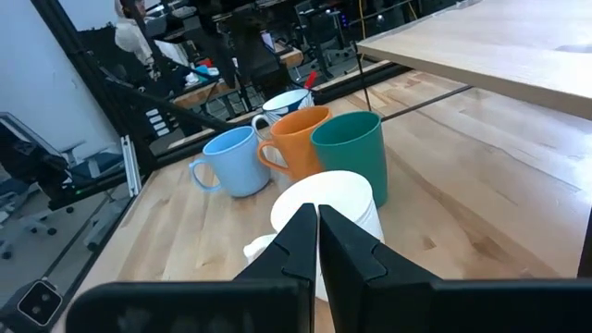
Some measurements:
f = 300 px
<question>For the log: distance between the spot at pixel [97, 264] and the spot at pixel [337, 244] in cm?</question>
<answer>51.8</answer>
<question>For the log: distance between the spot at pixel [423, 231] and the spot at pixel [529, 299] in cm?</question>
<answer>29.3</answer>
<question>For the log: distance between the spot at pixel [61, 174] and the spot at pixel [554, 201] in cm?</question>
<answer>96.0</answer>
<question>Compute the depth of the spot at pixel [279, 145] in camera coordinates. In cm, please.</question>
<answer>41.1</answer>
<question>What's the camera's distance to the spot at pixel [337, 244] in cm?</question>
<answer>8.0</answer>
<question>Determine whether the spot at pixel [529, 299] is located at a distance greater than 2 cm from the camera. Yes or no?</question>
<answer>yes</answer>
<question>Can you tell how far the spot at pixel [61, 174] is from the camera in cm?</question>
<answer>75.5</answer>
